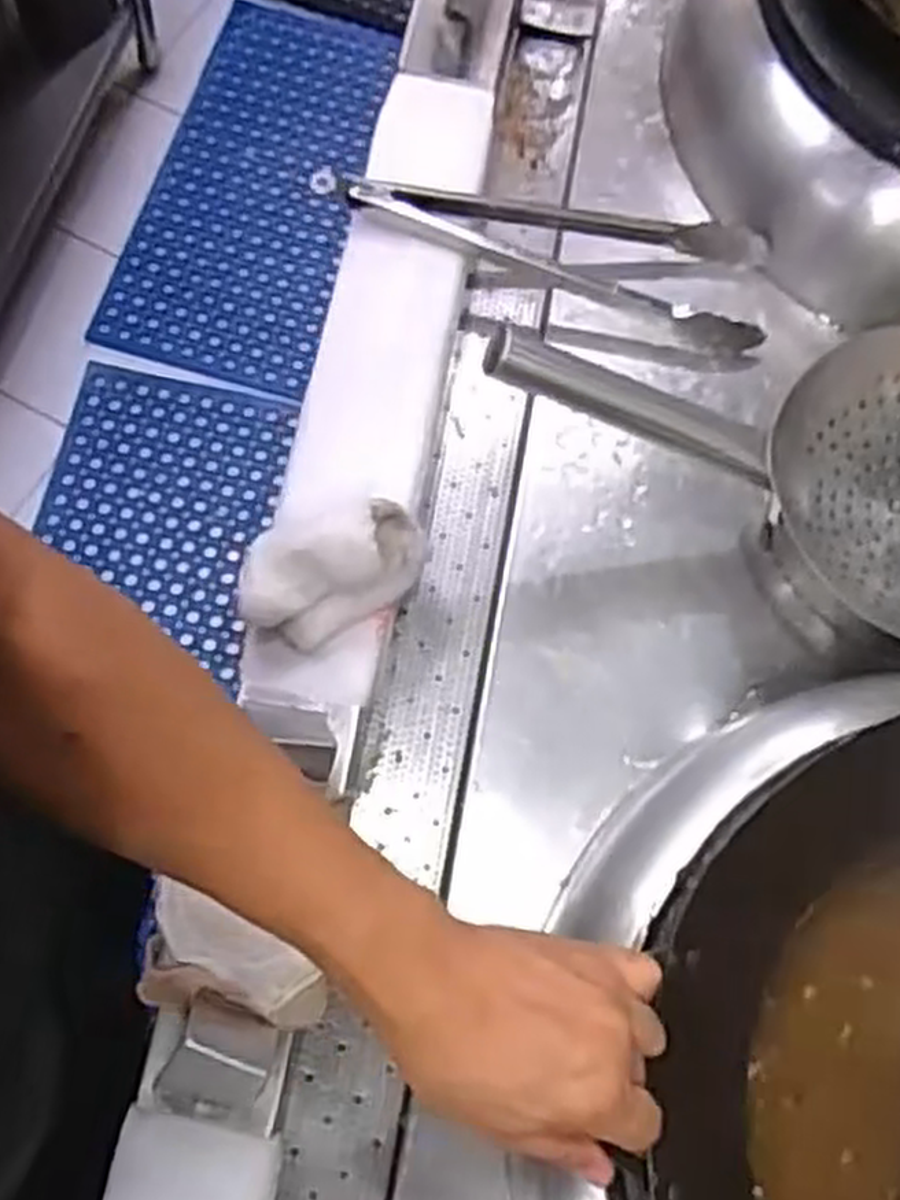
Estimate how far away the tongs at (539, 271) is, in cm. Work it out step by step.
Opposite edges: (318, 170), (732, 271)
Actual size: about 32.7 cm
Size in the image = sqrt((732 - 318)^2 + (271 - 170)^2) = 426 px
Focal length: about 1070 px
Depth = focal length * actual size / size in the image = 1070 * 32.7 / 426 = 82.1 cm
